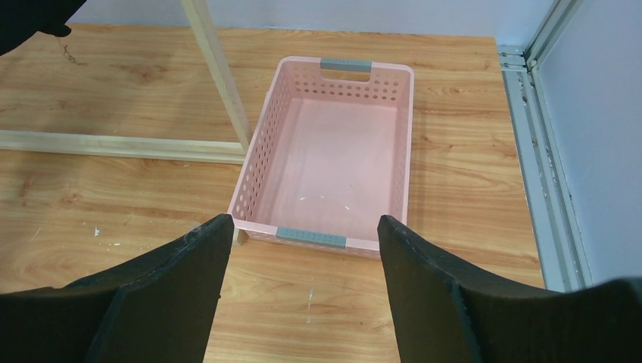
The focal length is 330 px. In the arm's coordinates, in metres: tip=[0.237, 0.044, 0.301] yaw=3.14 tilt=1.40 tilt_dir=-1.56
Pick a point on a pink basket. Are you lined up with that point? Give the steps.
Pink basket: at (324, 179)
Where the gripper would land if it went straight down: (327, 315)
Gap right in the picture: about -0.002 m
Gap up in the picture: about 0.193 m
Picture right, in the arm's axes = (cos(yaw), sin(yaw)) = (cos(3.14), sin(3.14)) = (-1.000, 0.002)
Picture up, in the arm's axes = (-sin(yaw), cos(yaw)) = (-0.002, -1.000)
Move = gap right * picture right + gap up * picture up = -0.002 * (-1.000, 0.002) + 0.193 * (-0.002, -1.000) = (0.002, -0.193) m
Goal = tip + move = (0.237, 0.044) + (0.002, -0.193) = (0.239, -0.149) m
Distance to move = sqrt(0.002^2 + (-0.193)^2) = 0.193 m
Lined up (within 0.02 m)? 0.193 >= 0.02, so no
